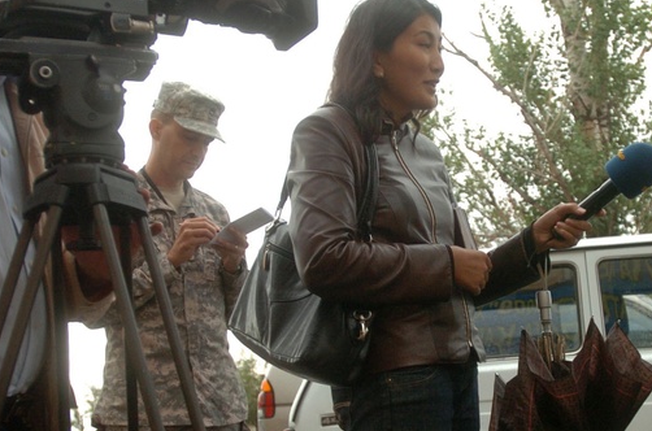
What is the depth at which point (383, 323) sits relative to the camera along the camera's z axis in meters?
2.65

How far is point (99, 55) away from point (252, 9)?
1.12ft

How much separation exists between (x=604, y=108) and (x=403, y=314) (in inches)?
598

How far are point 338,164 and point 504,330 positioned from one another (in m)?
3.22

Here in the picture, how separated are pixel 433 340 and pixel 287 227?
451 millimetres

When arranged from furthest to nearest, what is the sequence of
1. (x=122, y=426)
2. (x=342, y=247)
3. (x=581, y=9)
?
1. (x=581, y=9)
2. (x=122, y=426)
3. (x=342, y=247)

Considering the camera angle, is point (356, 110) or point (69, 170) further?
point (356, 110)

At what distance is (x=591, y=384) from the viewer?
2.88 meters

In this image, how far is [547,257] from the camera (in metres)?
2.87

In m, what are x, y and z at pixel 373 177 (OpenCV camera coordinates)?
(0.11, -0.09, 2.73)

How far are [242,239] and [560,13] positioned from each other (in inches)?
588

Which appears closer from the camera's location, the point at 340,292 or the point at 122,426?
the point at 340,292

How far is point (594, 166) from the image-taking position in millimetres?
16240

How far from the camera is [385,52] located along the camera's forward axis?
2.85m

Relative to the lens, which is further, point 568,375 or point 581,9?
point 581,9

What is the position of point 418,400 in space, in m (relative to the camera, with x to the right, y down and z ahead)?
(0.21, 0.41, 2.57)

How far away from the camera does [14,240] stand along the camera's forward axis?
2.21 m

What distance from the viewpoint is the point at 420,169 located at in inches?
114

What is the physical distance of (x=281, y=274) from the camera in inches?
109

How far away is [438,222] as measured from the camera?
2.82m

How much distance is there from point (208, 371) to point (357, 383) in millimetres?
1331

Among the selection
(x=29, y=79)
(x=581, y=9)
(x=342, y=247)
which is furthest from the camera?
(x=581, y=9)

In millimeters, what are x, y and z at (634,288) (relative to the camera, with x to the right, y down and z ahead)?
(1501, 355, 5522)
